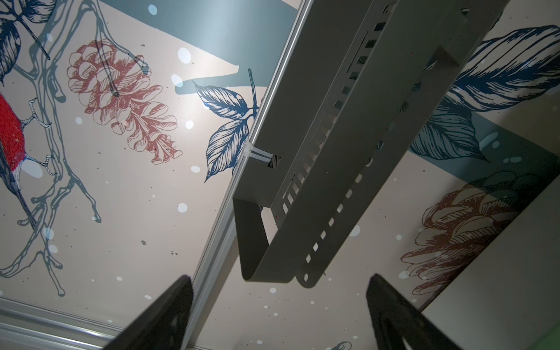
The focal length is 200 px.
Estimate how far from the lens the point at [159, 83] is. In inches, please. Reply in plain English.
The point at [159, 83] sits about 10.5 in away.
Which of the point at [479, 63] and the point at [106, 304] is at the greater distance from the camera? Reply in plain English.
The point at [106, 304] lies farther out.
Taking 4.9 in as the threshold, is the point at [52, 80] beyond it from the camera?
yes
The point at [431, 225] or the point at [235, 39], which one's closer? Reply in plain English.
It looks like the point at [235, 39] is nearer.
